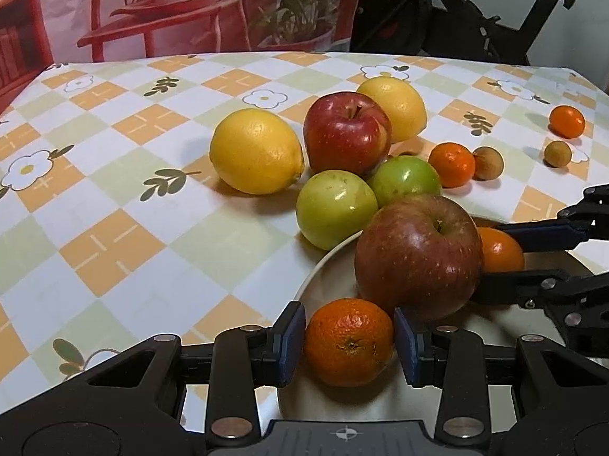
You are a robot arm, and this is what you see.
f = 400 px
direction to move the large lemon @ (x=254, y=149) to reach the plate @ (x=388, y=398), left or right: right
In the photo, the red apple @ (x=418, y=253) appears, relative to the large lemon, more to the right.
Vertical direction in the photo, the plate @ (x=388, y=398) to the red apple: up.
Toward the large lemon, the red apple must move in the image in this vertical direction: up.
